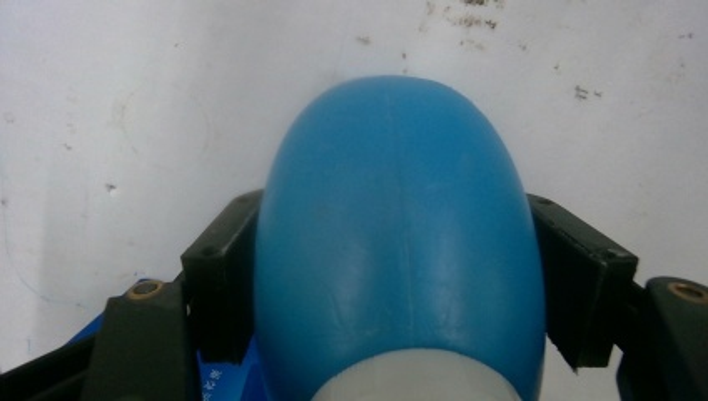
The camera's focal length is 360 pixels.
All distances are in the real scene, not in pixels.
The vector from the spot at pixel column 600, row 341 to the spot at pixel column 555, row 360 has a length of 9 inches.
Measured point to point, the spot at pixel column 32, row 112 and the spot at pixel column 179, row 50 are 4 inches apart.
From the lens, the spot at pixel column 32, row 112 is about 8 inches away.
